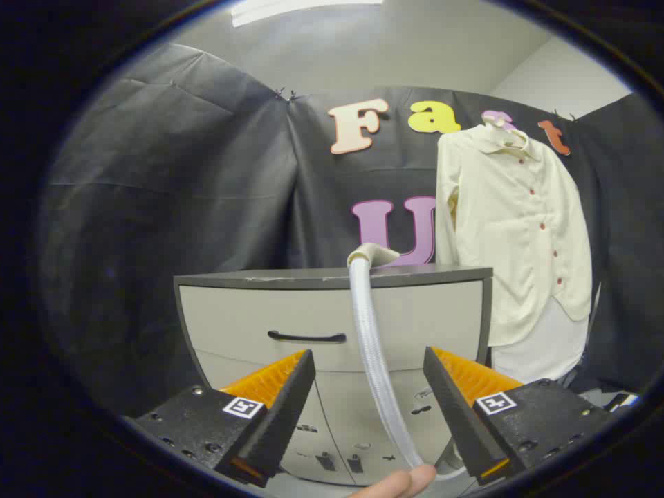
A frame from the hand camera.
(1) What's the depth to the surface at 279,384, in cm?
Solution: 9.8
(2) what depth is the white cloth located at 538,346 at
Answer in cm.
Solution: 29.3
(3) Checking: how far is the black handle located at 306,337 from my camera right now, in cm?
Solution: 30.2
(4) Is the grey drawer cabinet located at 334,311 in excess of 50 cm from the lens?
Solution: No
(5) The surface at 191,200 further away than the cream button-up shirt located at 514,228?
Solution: Yes
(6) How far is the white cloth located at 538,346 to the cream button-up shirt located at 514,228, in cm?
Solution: 31.6
